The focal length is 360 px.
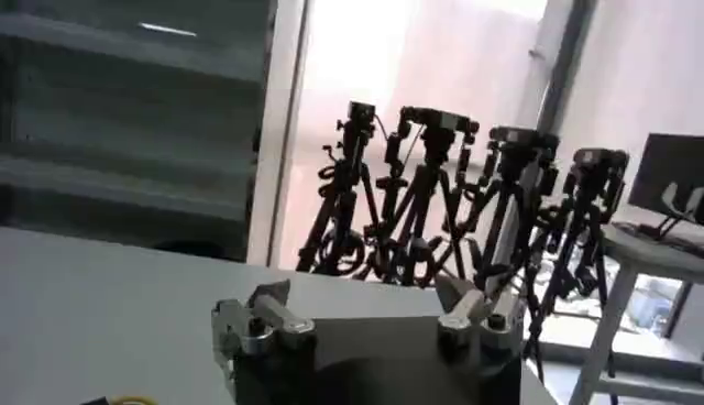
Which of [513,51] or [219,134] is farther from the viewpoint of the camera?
[513,51]

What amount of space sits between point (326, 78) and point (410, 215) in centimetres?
71.0

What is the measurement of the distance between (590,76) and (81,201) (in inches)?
84.32

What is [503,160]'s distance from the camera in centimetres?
124.8

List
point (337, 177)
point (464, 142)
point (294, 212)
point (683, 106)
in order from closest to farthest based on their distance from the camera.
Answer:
point (337, 177) < point (464, 142) < point (294, 212) < point (683, 106)

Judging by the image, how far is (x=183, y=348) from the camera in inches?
12.63

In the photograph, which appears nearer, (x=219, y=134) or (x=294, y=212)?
(x=219, y=134)

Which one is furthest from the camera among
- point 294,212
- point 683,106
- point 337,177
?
point 683,106

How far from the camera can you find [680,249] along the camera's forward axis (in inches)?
54.58

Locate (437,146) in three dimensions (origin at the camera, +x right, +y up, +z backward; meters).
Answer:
(0.267, 0.195, -1.163)

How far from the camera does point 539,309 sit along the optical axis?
51.15 inches

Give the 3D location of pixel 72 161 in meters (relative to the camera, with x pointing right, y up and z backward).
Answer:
(-0.862, 0.140, -1.080)

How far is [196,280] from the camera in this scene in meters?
0.437

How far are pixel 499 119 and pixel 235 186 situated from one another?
121.4 centimetres

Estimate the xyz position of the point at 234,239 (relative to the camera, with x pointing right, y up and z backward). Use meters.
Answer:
(-0.436, -0.116, -1.304)

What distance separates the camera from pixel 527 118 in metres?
1.667

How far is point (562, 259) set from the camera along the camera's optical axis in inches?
51.08

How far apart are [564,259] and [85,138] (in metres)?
1.738

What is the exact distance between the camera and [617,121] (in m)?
1.688

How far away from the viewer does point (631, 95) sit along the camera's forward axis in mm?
1665

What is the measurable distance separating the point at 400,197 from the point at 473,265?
0.437 meters

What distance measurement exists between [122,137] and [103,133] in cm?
6.1

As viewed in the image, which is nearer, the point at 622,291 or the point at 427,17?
the point at 622,291
